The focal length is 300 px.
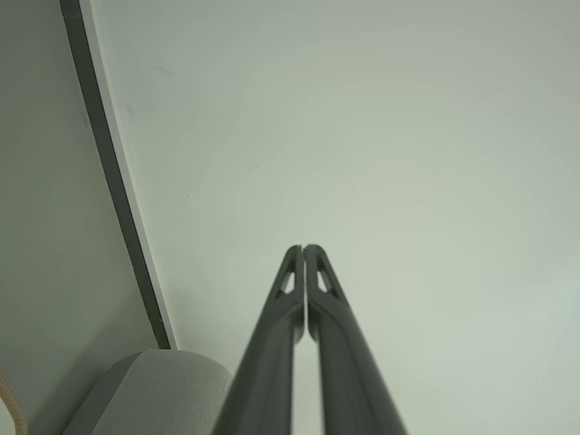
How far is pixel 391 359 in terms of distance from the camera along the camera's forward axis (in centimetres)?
95.5

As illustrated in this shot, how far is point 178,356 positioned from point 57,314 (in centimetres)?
28.1

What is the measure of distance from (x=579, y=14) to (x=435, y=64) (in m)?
0.29

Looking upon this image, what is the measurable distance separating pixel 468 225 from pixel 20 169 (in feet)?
3.18

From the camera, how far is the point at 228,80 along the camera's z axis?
2.088 feet

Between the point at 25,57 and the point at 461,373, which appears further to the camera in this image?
the point at 461,373

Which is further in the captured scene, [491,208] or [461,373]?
[461,373]

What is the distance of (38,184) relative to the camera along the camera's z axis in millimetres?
550

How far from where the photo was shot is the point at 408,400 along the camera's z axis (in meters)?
1.04

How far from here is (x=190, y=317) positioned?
0.92 meters

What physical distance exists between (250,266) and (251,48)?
0.53m

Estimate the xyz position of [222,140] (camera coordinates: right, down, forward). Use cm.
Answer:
(-15.4, -17.7, 69.0)

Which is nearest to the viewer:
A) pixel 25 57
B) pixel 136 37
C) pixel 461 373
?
pixel 25 57

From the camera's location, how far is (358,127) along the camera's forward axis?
663 mm

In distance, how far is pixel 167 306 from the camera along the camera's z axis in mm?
912

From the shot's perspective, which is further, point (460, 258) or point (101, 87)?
point (460, 258)

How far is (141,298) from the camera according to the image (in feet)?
2.93

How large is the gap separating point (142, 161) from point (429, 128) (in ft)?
2.22

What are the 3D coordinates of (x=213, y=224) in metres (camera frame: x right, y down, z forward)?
(-0.200, 0.019, 0.782)

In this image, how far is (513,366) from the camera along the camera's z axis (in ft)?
3.08

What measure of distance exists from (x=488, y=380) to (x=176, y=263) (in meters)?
1.13

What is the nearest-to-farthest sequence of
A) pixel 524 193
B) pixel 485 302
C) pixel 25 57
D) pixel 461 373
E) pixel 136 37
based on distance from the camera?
1. pixel 25 57
2. pixel 136 37
3. pixel 524 193
4. pixel 485 302
5. pixel 461 373

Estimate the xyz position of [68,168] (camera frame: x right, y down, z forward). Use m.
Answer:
(-0.468, -0.103, 0.625)
